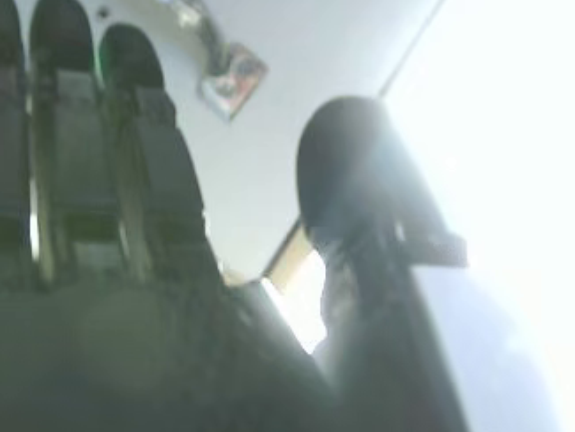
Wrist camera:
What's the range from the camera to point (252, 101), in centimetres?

About 26.8 centimetres.

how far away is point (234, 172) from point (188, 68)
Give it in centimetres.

About 5.2 centimetres.

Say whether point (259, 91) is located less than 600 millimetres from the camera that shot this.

Yep.

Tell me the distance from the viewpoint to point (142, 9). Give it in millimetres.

About 243 millimetres.

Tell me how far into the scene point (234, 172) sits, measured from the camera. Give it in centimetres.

About 26.3 centimetres.

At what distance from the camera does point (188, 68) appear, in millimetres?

About 254 millimetres.

